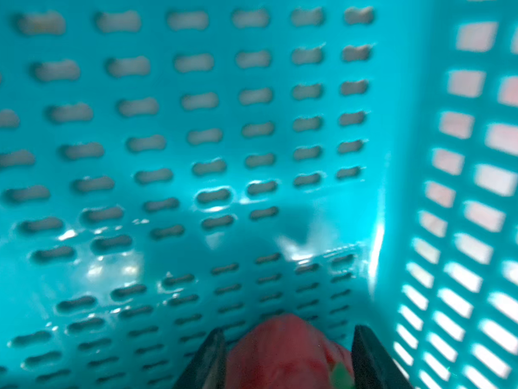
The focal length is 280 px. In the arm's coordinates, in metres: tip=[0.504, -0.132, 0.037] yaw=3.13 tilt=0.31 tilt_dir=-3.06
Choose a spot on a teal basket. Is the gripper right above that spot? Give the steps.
Teal basket: at (343, 111)
Spot straight below the gripper: (270, 291)
Offset right in the picture ~ 0.025 m
Offset up in the picture ~ 0.064 m
Picture right, in the arm's axes = (cos(yaw), sin(yaw)) = (cos(3.13), sin(3.13)) = (-1.000, 0.012)
Picture up, in the arm's axes = (-sin(yaw), cos(yaw)) = (-0.012, -1.000)
Move = offset right * picture right + offset up * picture up = 0.025 * (-1.000, 0.012) + 0.064 * (-0.012, -1.000) = (-0.026, -0.064) m
New position = tip + move = (0.504, -0.132) + (-0.026, -0.064) = (0.478, -0.196) m
Distance to move = sqrt((-0.026)**2 + (-0.064)**2) = 0.069 m
Lined up (within 0.02 m)? 0.069 >= 0.02, so no
